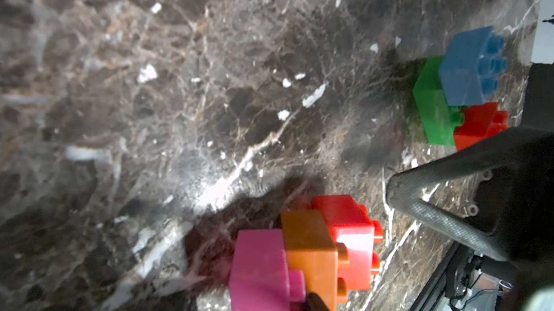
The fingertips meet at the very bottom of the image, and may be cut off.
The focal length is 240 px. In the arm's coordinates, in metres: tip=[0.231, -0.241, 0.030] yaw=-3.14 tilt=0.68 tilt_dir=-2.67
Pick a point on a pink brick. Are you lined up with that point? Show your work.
Pink brick: pixel (261, 294)
Going straight down, the gripper lands at: (246, 304)
Gap right in the picture ≈ -0.004 m
Gap up in the picture ≈ 0.014 m
Picture right, in the arm's axes = (cos(yaw), sin(yaw)) = (cos(-3.14), sin(-3.14)) = (-1.000, -0.002)
Picture up, in the arm's axes = (-sin(yaw), cos(yaw)) = (0.002, -1.000)
Move = gap right × picture right + gap up × picture up = -0.004 × (-1.000, -0.002) + 0.014 × (0.002, -1.000) = (0.004, -0.014) m
Goal = tip + move = (0.231, -0.241) + (0.004, -0.014) = (0.235, -0.255) m
Distance to move = √(0.004² + (-0.014)²) = 0.015 m
Lined up (within 0.02 m)? 0.015 < 0.02, so yes
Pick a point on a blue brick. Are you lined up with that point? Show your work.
Blue brick: pixel (468, 67)
Going straight down, the gripper lands at: (246, 304)
Gap right in the picture ≈ 0.150 m
Gap up in the picture ≈ 0.095 m
Picture right, in the arm's axes = (cos(yaw), sin(yaw)) = (cos(-3.14), sin(-3.14)) = (-1.000, -0.002)
Picture up, in the arm's axes = (-sin(yaw), cos(yaw)) = (0.002, -1.000)
Move = gap right × picture right + gap up × picture up = 0.150 × (-1.000, -0.002) + 0.095 × (0.002, -1.000) = (-0.150, -0.095) m
Goal = tip + move = (0.231, -0.241) + (-0.150, -0.095) = (0.081, -0.336) m
Distance to move = √((-0.150)² + (-0.095)²) = 0.178 m
Lined up (within 0.02 m)? 0.178 ≥ 0.02, so no
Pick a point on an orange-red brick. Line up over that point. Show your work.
Orange-red brick: pixel (348, 233)
Going straight down, the gripper lands at: (246, 304)
Gap right in the picture ≈ 0.045 m
Gap up in the picture ≈ 0.021 m
Picture right, in the arm's axes = (cos(yaw), sin(yaw)) = (cos(-3.14), sin(-3.14)) = (-1.000, -0.002)
Picture up, in the arm's axes = (-sin(yaw), cos(yaw)) = (0.002, -1.000)
Move = gap right × picture right + gap up × picture up = 0.045 × (-1.000, -0.002) + 0.021 × (0.002, -1.000) = (-0.045, -0.021) m
Goal = tip + move = (0.231, -0.241) + (-0.045, -0.021) = (0.186, -0.262) m
Distance to move = √((-0.045)² + (-0.021)²) = 0.050 m
Already lined up (within 0.02 m)? 0.050 ≥ 0.02, so no
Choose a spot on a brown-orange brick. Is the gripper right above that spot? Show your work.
Brown-orange brick: pixel (309, 248)
Going straight down, the gripper lands at: (246, 304)
Gap right in the picture ≈ 0.020 m
Gap up in the picture ≈ 0.022 m
Picture right, in the arm's axes = (cos(yaw), sin(yaw)) = (cos(-3.14), sin(-3.14)) = (-1.000, -0.002)
Picture up, in the arm's axes = (-sin(yaw), cos(yaw)) = (0.002, -1.000)
Move = gap right × picture right + gap up × picture up = 0.020 × (-1.000, -0.002) + 0.022 × (0.002, -1.000) = (-0.020, -0.022) m
Goal = tip + move = (0.231, -0.241) + (-0.020, -0.022) = (0.211, -0.263) m
Distance to move = √((-0.020)² + (-0.022)²) = 0.030 m
Lined up (within 0.02 m)? 0.030 ≥ 0.02, so no
